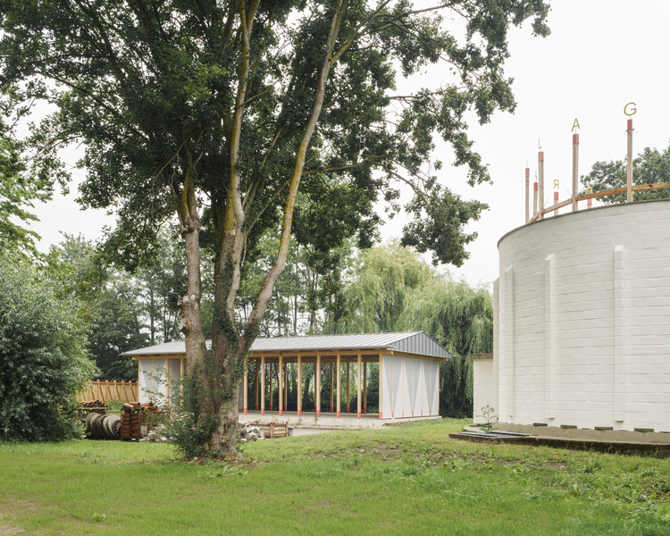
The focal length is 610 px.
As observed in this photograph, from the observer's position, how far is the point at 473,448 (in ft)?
39.3

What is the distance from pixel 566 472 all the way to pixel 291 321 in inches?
1461

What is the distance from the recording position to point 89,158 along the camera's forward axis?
14633 mm

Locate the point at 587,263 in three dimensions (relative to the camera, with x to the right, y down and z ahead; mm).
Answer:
(5040, -80, 12195)

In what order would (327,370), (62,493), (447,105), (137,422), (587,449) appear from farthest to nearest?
(327,370)
(137,422)
(447,105)
(587,449)
(62,493)

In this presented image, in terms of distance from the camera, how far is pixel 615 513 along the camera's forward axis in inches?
270

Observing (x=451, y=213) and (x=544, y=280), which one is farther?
(x=451, y=213)

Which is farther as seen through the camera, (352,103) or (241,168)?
(352,103)

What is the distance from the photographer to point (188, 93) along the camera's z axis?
35.8 feet

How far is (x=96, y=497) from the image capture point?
8375 millimetres

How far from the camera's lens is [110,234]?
44.5 feet

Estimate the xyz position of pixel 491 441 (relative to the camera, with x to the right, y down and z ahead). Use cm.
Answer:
(333, 369, 1295)

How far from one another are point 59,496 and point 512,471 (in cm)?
652

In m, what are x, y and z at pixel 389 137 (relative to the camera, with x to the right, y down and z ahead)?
(1.37, -3.32, 15.49)

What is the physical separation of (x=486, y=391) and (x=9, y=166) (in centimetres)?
1421

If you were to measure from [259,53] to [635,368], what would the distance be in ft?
31.8

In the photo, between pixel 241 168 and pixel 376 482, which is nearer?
pixel 376 482

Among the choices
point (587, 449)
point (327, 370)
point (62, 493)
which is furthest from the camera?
point (327, 370)

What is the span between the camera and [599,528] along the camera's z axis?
6320 mm

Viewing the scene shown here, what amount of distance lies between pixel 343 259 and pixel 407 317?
32.1ft

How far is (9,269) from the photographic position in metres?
17.2

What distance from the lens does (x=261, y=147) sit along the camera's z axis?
14.4 m

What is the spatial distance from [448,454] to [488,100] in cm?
796
